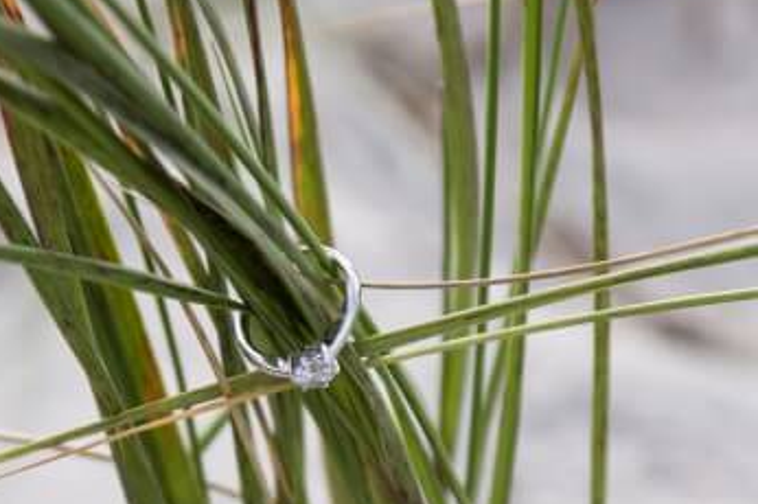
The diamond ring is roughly 0.018 metres across.
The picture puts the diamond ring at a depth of 0.345 metres.
